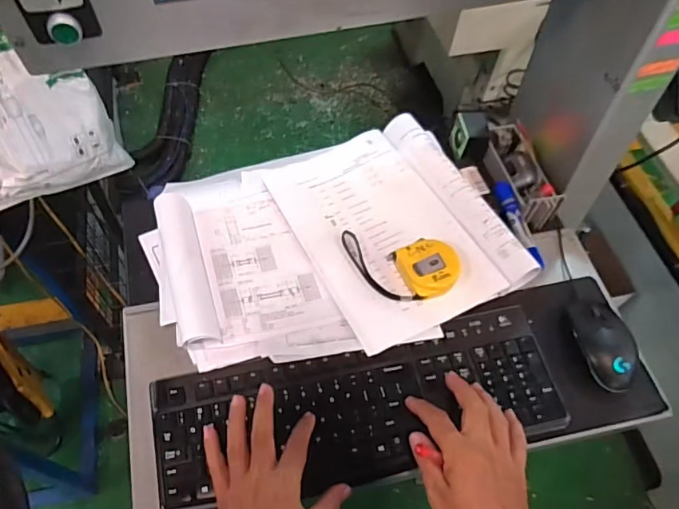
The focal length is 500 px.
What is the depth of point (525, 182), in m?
0.686
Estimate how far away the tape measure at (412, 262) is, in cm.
59.9
